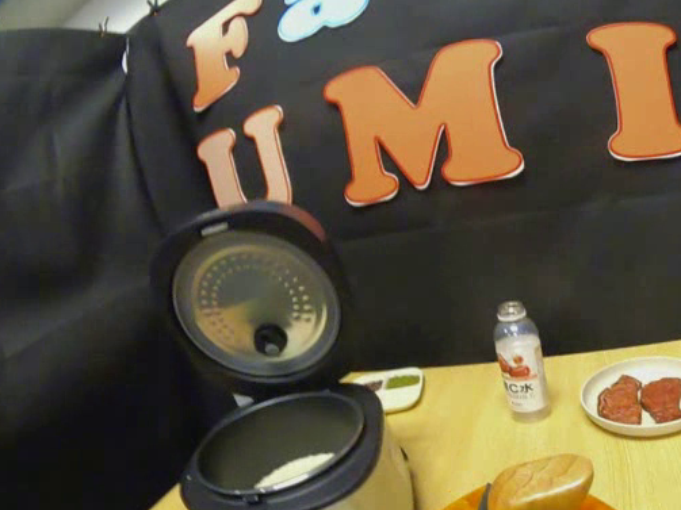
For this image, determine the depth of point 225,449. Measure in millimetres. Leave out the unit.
435
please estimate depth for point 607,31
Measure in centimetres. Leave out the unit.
56
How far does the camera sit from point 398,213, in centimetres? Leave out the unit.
81
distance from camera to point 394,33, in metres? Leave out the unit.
0.74
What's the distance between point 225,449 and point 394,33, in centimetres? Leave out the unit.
80
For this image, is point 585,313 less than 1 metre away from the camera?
yep
